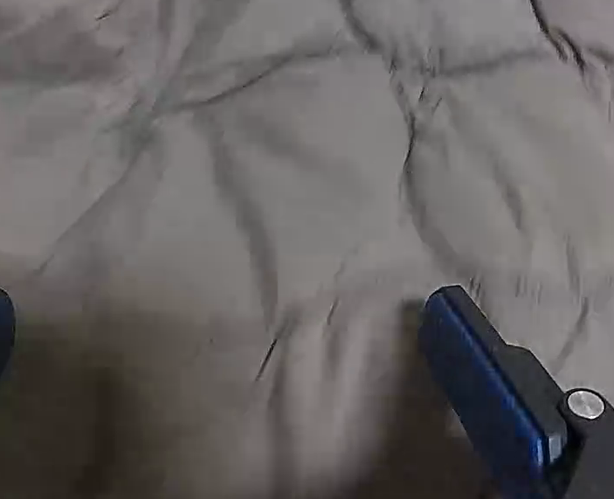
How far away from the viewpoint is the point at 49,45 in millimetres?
168

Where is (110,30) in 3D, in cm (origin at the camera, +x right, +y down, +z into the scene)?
(-7.1, -7.9, 17.4)

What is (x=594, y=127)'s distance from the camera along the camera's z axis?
0.183 m

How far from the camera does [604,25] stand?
215 millimetres

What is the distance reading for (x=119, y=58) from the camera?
173 mm

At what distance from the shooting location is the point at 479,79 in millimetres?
188

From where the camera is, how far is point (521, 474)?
0.259 feet

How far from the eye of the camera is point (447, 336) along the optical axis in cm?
11.2

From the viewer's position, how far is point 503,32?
0.199m

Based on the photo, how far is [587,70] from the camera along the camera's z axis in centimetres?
20.0
